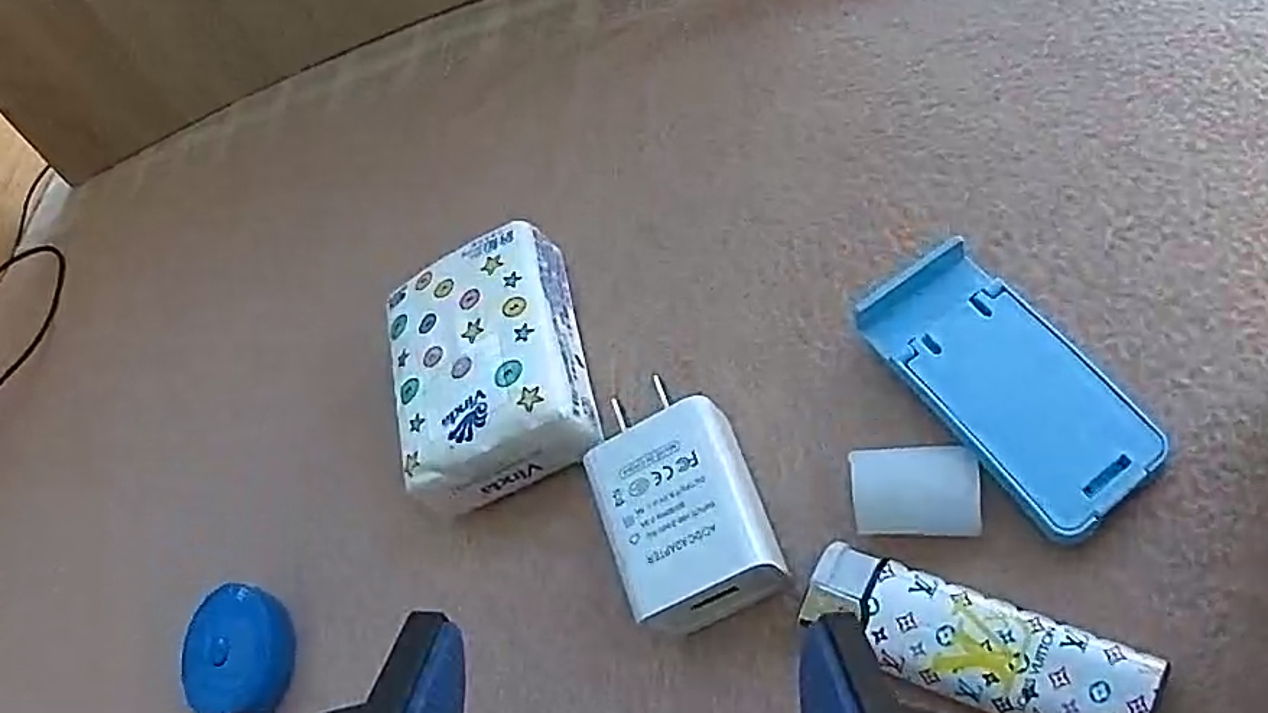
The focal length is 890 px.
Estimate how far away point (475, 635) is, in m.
0.240
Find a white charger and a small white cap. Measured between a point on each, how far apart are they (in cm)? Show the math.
White charger: at (683, 510), depth ~ 20.0 cm
Small white cap: at (914, 491), depth ~ 18.8 cm
Offset in the image plane ~ 5.1 cm
Depth offset = 20.0 - 18.8 = 1.2 cm
Distance = sqrt(offset in the image plane**2 + depth offset**2) = sqrt(5.1**2 + 1.2**2) = 5.2 cm
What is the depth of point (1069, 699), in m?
0.155
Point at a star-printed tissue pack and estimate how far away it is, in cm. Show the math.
Position in the image: (488, 365)
Opposite edges: (392, 389), (584, 346)
Size in pixels = sqrt((584 - 392)**2 + (389 - 346)**2) = 197 px
Physical size ~ 5.7 cm
Distance from the camera = focal length * physical size / size in pixels = 890 * 5.7 / 197 = 25.8 cm
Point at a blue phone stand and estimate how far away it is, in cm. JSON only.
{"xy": [1015, 409], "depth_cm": 18.7}
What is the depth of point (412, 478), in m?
0.239
